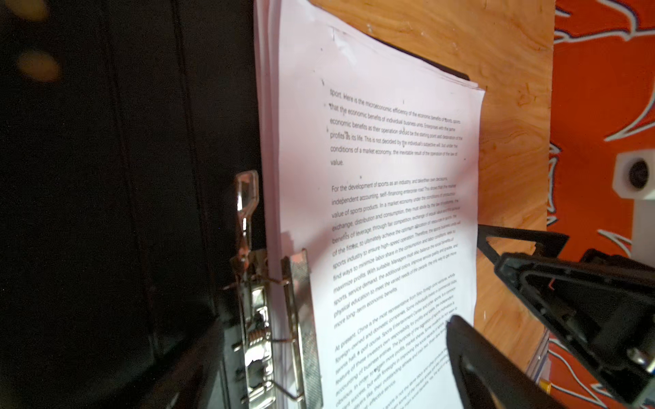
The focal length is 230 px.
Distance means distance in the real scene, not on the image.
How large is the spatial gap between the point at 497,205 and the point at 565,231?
35.8 centimetres

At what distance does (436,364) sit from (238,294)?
19.6 centimetres

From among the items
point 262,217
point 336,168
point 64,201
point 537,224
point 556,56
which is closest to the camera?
point 64,201

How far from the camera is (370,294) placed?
5.67 inches

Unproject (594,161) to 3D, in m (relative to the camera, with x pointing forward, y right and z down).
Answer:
(0.435, 0.498, -0.061)

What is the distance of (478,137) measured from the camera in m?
0.229

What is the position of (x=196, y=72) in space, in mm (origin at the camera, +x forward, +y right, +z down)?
(85, -51, -43)

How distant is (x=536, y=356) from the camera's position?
0.449 m

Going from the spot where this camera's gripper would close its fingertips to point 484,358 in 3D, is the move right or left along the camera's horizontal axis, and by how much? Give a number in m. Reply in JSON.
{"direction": "right", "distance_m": 0.048}

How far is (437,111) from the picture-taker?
0.181m

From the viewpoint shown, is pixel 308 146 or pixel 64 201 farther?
pixel 308 146

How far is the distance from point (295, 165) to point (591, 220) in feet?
2.079

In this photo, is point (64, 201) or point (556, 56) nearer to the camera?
point (64, 201)

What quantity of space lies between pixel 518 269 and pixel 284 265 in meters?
0.144

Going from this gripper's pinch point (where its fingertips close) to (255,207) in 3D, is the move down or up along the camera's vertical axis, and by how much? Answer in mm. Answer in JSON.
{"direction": "up", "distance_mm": 47}

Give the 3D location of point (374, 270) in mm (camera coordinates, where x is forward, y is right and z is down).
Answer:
(145, 26, 43)

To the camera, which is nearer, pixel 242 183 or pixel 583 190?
pixel 242 183

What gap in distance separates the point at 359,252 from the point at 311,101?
0.082 metres

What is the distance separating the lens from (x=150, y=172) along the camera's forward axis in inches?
3.09

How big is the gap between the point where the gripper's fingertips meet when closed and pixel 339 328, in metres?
0.040

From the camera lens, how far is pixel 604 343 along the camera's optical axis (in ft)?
0.416

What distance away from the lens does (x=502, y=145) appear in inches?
11.07

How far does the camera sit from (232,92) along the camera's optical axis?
3.66 inches

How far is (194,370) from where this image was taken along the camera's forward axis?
7.7cm

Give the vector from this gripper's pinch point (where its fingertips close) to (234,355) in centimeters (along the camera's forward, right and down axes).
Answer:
(0.3, -4.1, 1.2)

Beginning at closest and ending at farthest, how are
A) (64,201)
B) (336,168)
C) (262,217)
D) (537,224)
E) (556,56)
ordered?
(64,201) → (262,217) → (336,168) → (537,224) → (556,56)

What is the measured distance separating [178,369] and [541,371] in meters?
0.704
